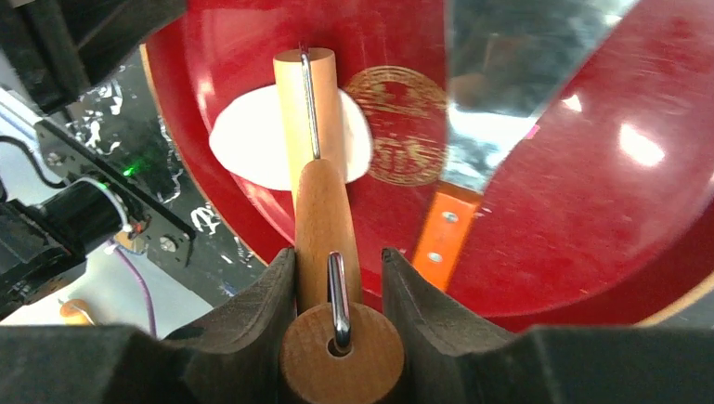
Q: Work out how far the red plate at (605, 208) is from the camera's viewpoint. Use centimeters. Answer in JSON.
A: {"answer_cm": 19.2}
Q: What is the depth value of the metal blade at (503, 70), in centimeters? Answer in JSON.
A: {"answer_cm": 17.6}
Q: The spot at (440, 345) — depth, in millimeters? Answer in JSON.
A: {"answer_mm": 64}
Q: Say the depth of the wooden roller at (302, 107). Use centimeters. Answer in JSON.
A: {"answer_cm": 19.6}
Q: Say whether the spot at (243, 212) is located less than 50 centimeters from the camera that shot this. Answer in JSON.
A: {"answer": true}
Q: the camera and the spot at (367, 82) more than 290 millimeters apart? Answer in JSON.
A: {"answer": false}
